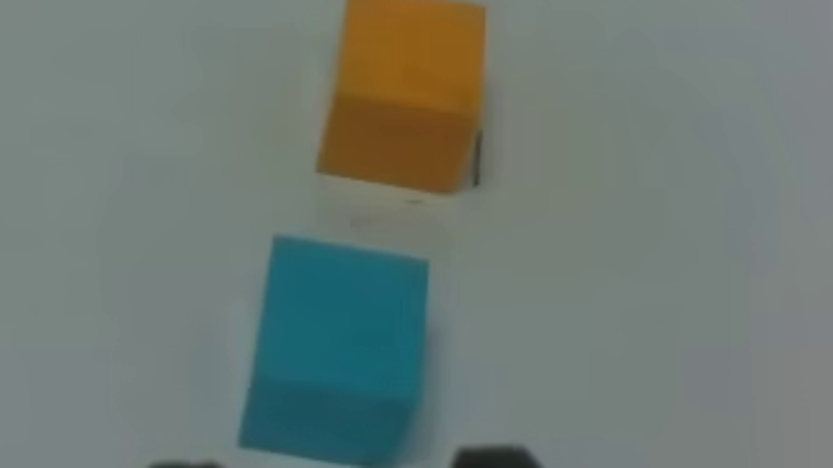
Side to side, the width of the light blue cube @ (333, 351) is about 0.040m.
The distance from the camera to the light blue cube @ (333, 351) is 0.361m.
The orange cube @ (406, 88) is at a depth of 0.409m.
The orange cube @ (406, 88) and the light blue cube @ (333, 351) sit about 0.083m from each other.
